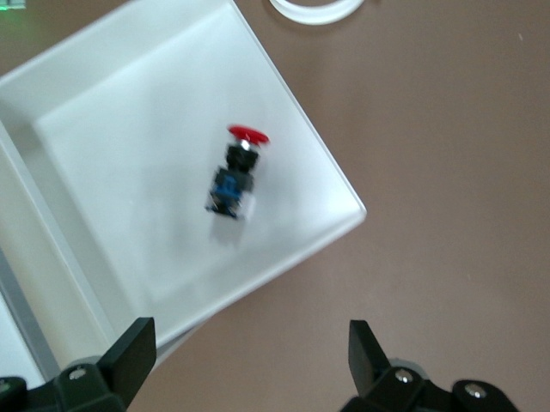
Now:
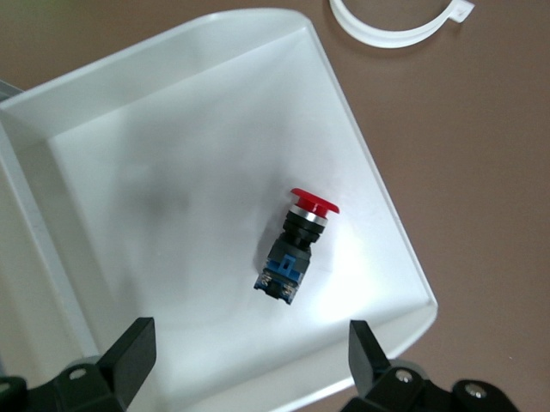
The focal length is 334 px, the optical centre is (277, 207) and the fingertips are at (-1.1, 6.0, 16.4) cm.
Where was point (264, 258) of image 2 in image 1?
[212, 185]
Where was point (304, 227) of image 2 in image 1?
[240, 154]
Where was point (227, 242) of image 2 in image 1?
[185, 183]
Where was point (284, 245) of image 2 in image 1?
[225, 171]
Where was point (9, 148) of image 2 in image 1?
[4, 130]
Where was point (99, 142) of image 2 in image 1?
[74, 117]
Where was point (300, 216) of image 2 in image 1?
[236, 147]
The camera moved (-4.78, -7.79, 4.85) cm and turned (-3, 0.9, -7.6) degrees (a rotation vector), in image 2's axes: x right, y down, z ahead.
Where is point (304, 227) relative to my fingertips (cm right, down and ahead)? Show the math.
In image 1: (240, 154)
Lens distortion: small
Corrected for the turn = (240, 154) rotated by (3, -0.9, 7.6) degrees = (243, 131)
Shift in y = 131 - 227 = -96 px
Pixels from centre = 131 - 207 = -76 px
Depth = (focal length * move down - pixels from centre * move ahead) / shift = (334 * (-7.79) - (-76) * 4.85) / (-96) = (-2601.86 - (-368.6)) / (-96) = -2233.26 / (-96) = 23.3 cm
Right of the camera = (x - centre x) * depth / focal length = (304 - 277) * 23.3 / 334 = 1.9 cm
Down from the camera = (y - centre y) * depth / focal length = (227 - 207) * 23.3 / 334 = 1.4 cm
From the fingertips = (right, down, depth) - fingertips = (1.9, 1.4, 23.3) - (-1.1, 6.0, 16.4) = (3.0, -4.6, 6.9) cm
Between the fingers? no
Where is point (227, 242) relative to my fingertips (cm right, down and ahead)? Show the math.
In image 1: (185, 183)
Lens distortion: small
Corrected for the turn = (185, 183) rotated by (3, -0.9, 7.6) degrees = (184, 153)
Shift in y = 153 - 242 = -89 px
Pixels from centre = 153 - 207 = -54 px
Depth = (focal length * move down - pixels from centre * move ahead) / shift = (334 * (-7.79) - (-54) * 4.85) / (-89) = (-2601.86 - (-261.9)) / (-89) = -2339.96 / (-89) = 26.3 cm
Right of the camera = (x - centre x) * depth / focal length = (227 - 277) * 26.3 / 334 = -3.9 cm
Down from the camera = (y - centre y) * depth / focal length = (242 - 207) * 26.3 / 334 = 2.8 cm
From the fingertips = (right, down, depth) - fingertips = (-3.9, 2.8, 26.3) - (-1.1, 6.0, 16.4) = (-2.8, -3.2, 9.9) cm
Between the fingers? no
